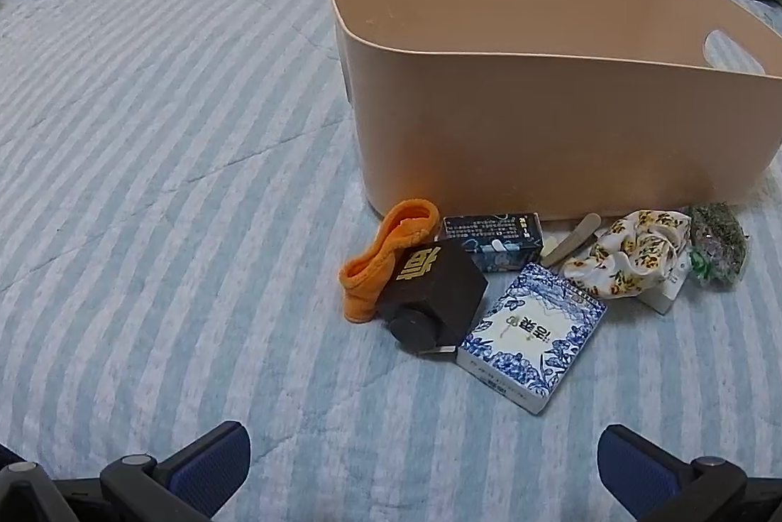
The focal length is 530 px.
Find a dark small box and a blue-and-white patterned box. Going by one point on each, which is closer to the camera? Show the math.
Dark small box: pixel (493, 240), depth ≈ 26.5 cm
Blue-and-white patterned box: pixel (532, 349), depth ≈ 23.4 cm
Comparison: 23.4 < 26.5
Closer: blue-and-white patterned box
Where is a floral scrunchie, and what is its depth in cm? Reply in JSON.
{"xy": [631, 253], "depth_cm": 25.6}
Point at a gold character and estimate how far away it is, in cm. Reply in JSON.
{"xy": [433, 292], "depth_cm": 23.1}
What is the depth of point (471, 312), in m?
0.247
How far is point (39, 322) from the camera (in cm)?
24.1
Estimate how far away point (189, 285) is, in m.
0.262
